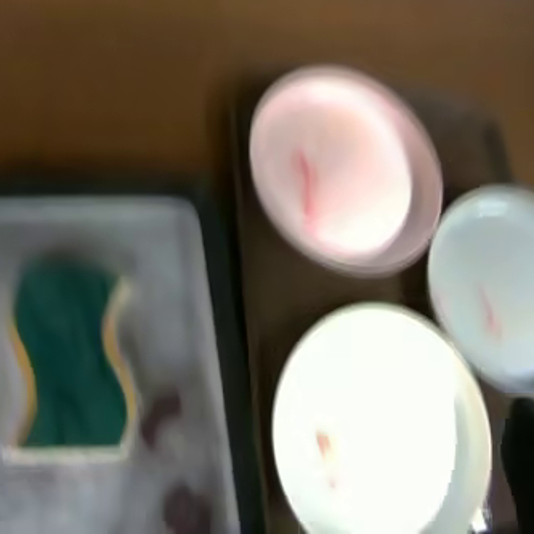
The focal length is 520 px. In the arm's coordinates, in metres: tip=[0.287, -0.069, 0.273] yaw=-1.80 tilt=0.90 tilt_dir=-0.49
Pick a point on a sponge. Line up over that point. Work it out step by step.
Sponge: pixel (79, 384)
Where the gripper would land: (115, 453)
Error right in the image: about -0.028 m
Error up in the image: about 0.043 m
Image right, in the arm's axes = (cos(yaw), sin(yaw)) = (cos(-1.80), sin(-1.80)) = (-0.227, -0.974)
Image up, in the arm's axes = (-sin(yaw), cos(yaw)) = (0.974, -0.227)
Move = error right * image right + error up * image up = -0.028 * (-0.227, -0.974) + 0.043 * (0.974, -0.227) = (0.048, 0.018) m
New position = tip + move = (0.287, -0.069) + (0.048, 0.018) = (0.335, -0.051) m
Distance to move = sqrt(0.048^2 + 0.018^2) = 0.051 m
Lined up already (within 0.02 m)? 0.051 >= 0.02, so no
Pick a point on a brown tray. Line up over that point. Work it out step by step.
Brown tray: pixel (292, 291)
Where the gripper would land: (115, 453)
Error right in the image: about 0.128 m
Error up in the image: about 0.126 m
Image right, in the arm's axes = (cos(yaw), sin(yaw)) = (cos(-1.80), sin(-1.80)) = (-0.227, -0.974)
Image up, in the arm's axes = (-sin(yaw), cos(yaw)) = (0.974, -0.227)
Move = error right * image right + error up * image up = 0.128 * (-0.227, -0.974) + 0.126 * (0.974, -0.227) = (0.094, -0.153) m
New position = tip + move = (0.287, -0.069) + (0.094, -0.153) = (0.381, -0.222) m
Distance to move = sqrt(0.094^2 + (-0.153)^2) = 0.180 m
Lined up already (within 0.02 m)? 0.180 >= 0.02, so no
